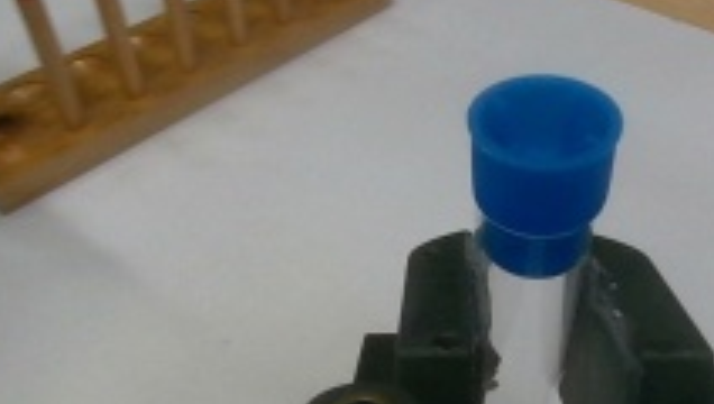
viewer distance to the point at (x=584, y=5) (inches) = 17
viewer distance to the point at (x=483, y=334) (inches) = 3
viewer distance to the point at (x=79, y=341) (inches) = 10
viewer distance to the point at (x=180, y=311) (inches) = 11
